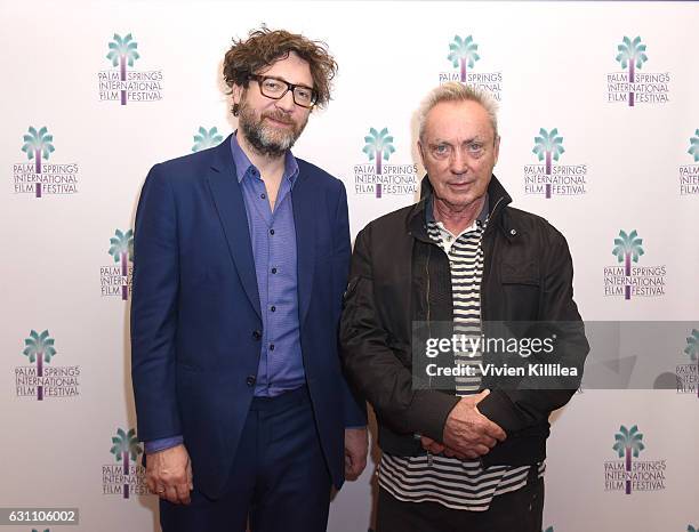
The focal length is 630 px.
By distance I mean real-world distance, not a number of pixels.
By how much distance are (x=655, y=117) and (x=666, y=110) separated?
5cm

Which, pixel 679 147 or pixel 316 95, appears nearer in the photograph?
pixel 316 95

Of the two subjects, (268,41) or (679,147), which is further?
(679,147)

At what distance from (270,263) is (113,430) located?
1.24 meters

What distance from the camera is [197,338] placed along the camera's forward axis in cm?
176

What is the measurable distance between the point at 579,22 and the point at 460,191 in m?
1.22

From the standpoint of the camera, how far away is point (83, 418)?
2523 millimetres

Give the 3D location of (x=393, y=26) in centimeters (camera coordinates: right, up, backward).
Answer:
(17, 93, -244)

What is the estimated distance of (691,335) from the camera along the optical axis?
2.55m

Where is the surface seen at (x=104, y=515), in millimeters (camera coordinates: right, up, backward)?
(-994, -1012, -2553)

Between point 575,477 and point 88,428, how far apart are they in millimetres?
1994

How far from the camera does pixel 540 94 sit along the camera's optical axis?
8.15ft

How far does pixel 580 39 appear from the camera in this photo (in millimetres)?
2473

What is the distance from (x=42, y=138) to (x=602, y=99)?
86.5 inches

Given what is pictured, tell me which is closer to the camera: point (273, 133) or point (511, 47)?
point (273, 133)

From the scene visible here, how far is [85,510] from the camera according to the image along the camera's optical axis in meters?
2.55

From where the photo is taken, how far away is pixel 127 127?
244cm

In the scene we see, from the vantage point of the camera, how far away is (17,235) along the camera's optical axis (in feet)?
8.07

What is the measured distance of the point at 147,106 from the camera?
2441mm

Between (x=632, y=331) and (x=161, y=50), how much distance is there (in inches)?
85.5

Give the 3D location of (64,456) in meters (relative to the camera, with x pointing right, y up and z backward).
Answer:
(-1.14, -0.76, -2.52)
